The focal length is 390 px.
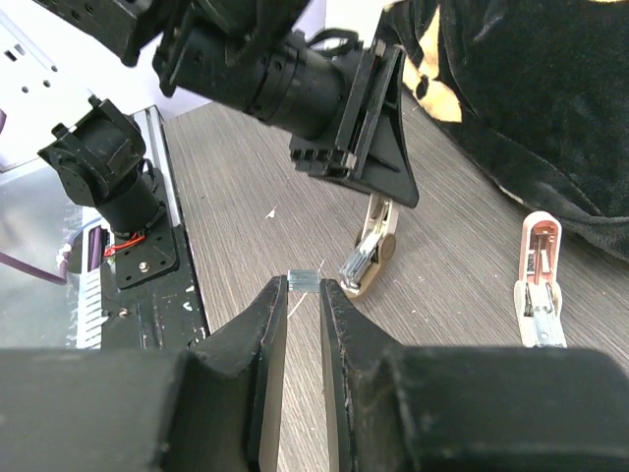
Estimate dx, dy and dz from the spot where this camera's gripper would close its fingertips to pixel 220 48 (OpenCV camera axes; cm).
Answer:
(-4.8, -12.7, 6.8)

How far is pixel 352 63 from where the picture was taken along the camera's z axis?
0.256 meters

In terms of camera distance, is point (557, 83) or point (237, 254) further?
point (237, 254)

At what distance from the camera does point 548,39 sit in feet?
1.020

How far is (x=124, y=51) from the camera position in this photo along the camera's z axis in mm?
220

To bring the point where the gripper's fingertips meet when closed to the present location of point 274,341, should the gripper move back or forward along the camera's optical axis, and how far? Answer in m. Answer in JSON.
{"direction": "back", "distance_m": 0.061}

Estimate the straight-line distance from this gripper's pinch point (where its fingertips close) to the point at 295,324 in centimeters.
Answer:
20.4

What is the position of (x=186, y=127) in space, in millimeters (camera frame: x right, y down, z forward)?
(-199, -183, 622)

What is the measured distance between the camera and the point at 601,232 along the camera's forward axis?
0.266m

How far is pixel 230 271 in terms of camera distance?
402 millimetres

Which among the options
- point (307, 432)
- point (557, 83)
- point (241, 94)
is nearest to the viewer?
point (241, 94)

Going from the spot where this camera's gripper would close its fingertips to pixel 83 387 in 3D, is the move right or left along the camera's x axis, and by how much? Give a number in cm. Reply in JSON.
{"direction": "left", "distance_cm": 1.7}

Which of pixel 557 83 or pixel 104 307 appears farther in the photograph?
pixel 104 307

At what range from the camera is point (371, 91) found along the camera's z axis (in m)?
0.266

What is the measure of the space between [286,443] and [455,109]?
0.378 meters

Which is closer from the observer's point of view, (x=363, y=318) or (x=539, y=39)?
(x=363, y=318)

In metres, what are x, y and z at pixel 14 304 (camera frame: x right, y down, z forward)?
(-0.340, 0.073, 0.439)

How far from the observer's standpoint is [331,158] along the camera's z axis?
0.259 metres

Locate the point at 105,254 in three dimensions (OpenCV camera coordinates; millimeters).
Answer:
(-243, 16, 458)

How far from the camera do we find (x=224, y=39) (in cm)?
21.8

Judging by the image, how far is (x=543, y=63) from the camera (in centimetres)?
31.5

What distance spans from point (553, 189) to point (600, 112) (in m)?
0.063

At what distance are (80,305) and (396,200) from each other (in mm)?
351

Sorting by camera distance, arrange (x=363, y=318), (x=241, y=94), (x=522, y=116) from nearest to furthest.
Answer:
1. (x=363, y=318)
2. (x=241, y=94)
3. (x=522, y=116)

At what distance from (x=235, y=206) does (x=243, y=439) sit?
420 mm

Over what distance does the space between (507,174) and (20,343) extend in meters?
0.514
